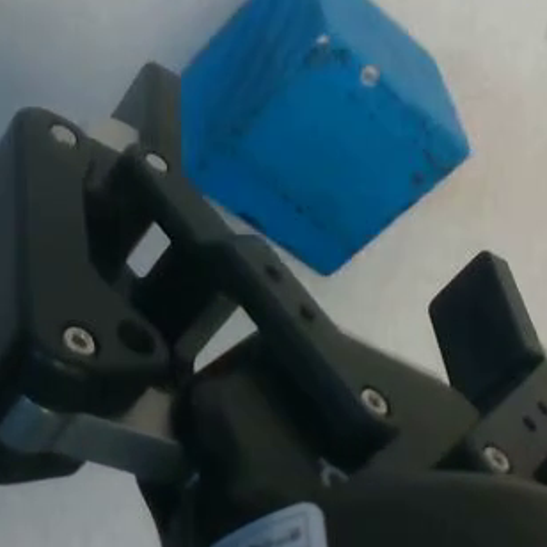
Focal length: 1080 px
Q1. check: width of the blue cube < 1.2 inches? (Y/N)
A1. N

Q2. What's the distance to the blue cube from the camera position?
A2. about 9.7 inches

